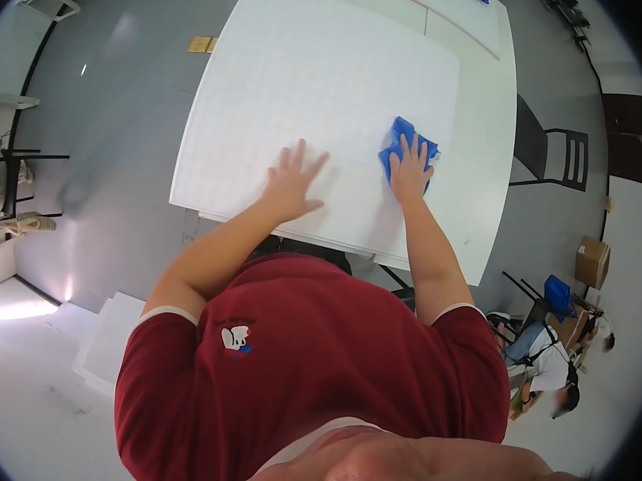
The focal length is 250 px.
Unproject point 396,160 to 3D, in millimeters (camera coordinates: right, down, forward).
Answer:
(156, -162, 471)

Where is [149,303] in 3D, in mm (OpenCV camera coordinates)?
(-201, 75, 232)

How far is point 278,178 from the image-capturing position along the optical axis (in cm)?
41.0

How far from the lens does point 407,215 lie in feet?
1.510

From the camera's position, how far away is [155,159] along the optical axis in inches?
35.55

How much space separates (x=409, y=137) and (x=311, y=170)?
237mm

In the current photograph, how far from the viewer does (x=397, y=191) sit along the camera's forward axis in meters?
0.476

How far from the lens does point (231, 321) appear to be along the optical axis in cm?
19.3

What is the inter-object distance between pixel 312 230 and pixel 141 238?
101.8 cm

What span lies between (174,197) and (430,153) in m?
0.559

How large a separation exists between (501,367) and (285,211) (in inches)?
14.51

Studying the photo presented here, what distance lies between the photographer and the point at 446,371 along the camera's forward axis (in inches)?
7.10

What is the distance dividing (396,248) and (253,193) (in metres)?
0.342

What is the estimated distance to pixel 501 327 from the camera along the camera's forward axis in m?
1.488

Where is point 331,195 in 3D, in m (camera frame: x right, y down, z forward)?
(0.023, -0.093, 0.507)

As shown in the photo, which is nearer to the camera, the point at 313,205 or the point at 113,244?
the point at 313,205

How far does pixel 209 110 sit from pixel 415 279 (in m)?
0.505

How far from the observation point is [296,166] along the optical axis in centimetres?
42.0

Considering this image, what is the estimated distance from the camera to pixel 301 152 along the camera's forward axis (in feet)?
1.393
